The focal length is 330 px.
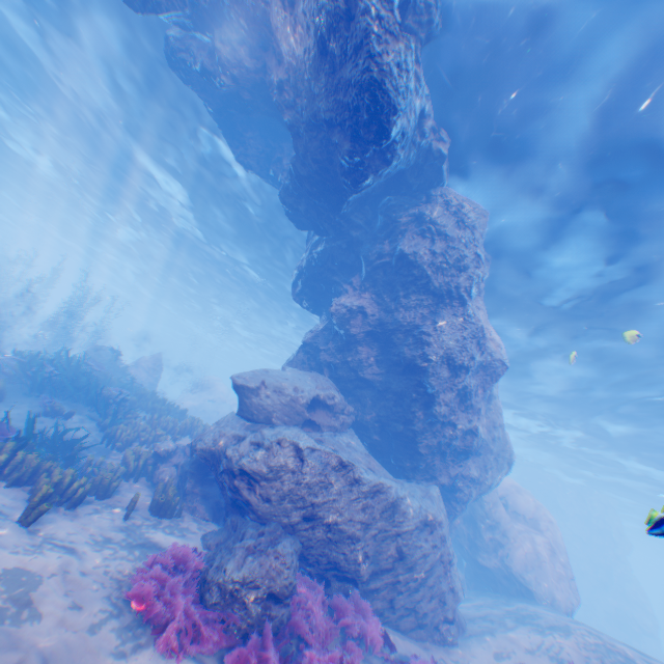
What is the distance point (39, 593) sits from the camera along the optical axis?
4.52 meters

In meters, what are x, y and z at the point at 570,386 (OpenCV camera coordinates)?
(14.15, 3.24, 19.73)

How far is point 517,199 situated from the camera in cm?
1075

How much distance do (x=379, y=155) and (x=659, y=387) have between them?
18.2m

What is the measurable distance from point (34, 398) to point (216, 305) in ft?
89.0

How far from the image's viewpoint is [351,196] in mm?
9523

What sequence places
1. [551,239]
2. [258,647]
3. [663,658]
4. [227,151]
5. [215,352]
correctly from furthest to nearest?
[215,352] → [663,658] → [227,151] → [551,239] → [258,647]

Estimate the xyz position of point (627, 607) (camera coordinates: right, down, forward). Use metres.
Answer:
(25.57, 23.87, 28.77)

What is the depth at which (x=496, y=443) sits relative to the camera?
13711 millimetres

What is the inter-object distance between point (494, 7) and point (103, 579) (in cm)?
1324

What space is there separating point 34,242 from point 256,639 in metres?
65.9

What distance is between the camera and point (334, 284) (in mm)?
12320

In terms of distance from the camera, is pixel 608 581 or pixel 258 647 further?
pixel 608 581

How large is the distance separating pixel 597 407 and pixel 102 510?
2525 centimetres

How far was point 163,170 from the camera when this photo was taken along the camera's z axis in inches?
714

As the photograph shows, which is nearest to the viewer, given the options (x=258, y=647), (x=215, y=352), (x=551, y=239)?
(x=258, y=647)

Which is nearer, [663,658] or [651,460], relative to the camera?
[651,460]

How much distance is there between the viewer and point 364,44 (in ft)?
20.0

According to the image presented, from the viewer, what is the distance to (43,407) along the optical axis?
1118 cm

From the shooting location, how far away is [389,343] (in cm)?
1098

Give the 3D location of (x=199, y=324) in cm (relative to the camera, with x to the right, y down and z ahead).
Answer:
(-2057, -121, 5162)

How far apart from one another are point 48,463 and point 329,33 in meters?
10.8

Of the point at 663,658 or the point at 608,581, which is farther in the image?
the point at 608,581
